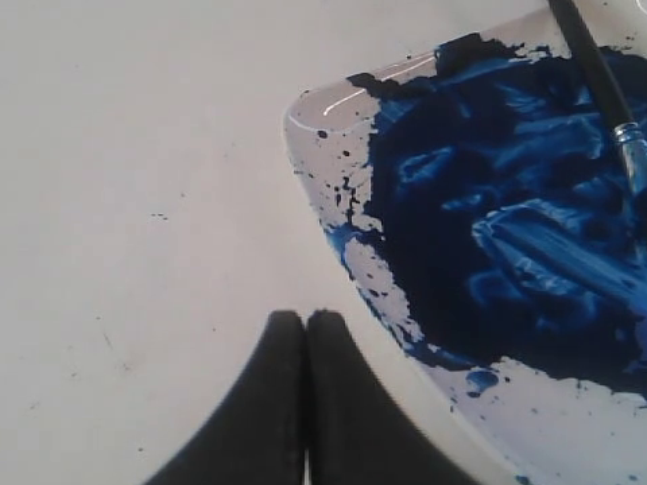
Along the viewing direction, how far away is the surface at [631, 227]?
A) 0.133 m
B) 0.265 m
B

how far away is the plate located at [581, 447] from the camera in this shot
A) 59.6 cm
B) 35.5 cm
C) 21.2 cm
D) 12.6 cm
C

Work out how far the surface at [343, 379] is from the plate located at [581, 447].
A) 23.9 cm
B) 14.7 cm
B

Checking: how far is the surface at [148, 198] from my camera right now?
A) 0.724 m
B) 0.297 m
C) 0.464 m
B

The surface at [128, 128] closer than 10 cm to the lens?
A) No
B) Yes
A

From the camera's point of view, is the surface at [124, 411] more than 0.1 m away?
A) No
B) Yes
B

